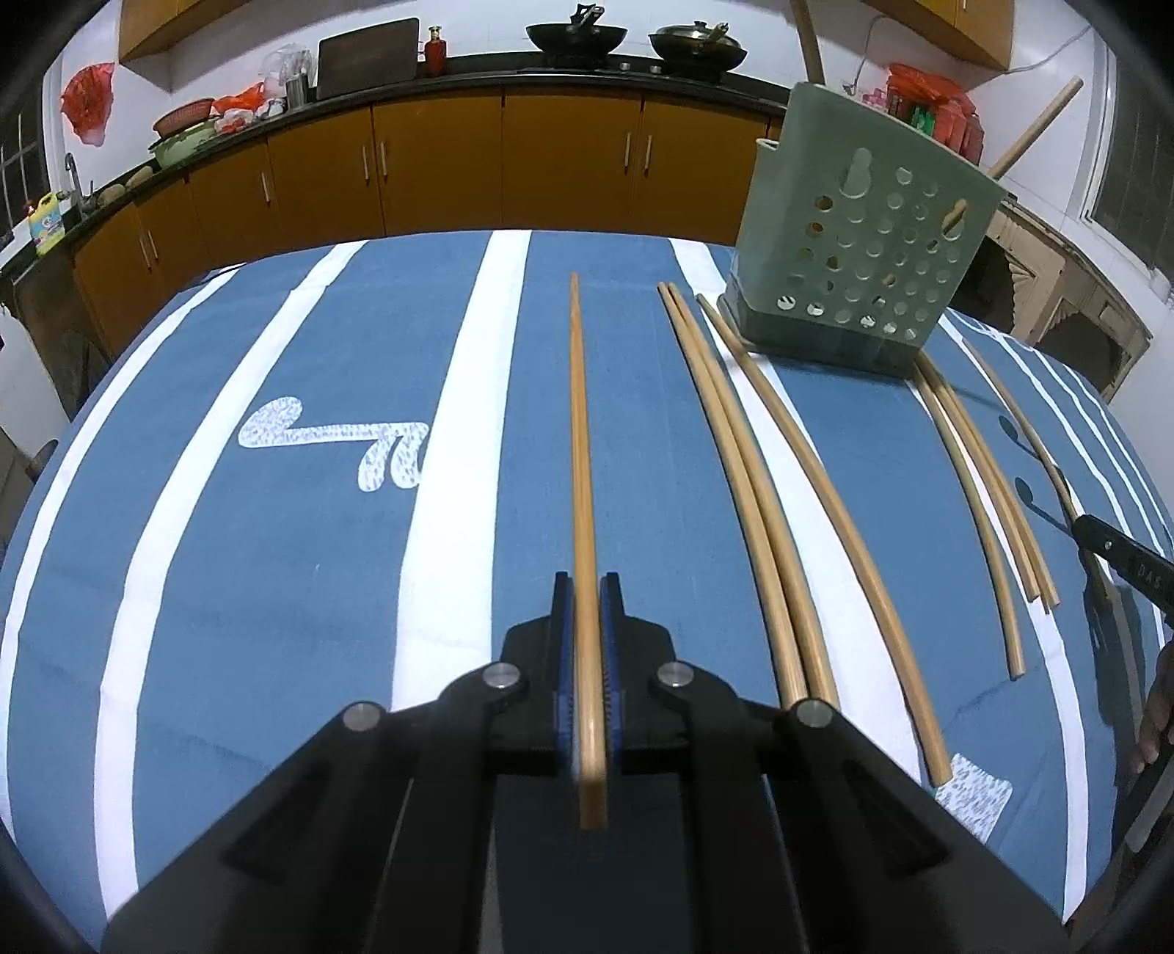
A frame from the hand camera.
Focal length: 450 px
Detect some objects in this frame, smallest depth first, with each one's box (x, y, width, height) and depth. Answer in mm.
1. brown wooden cabinet: [269, 108, 115, 141]; 967 mm
2. brown wooden cabinet: [373, 91, 130, 144]; 1011 mm
3. brown wooden cabinet: [503, 92, 140, 139]; 1062 mm
4. brown wooden cabinet: [633, 98, 135, 146]; 1080 mm

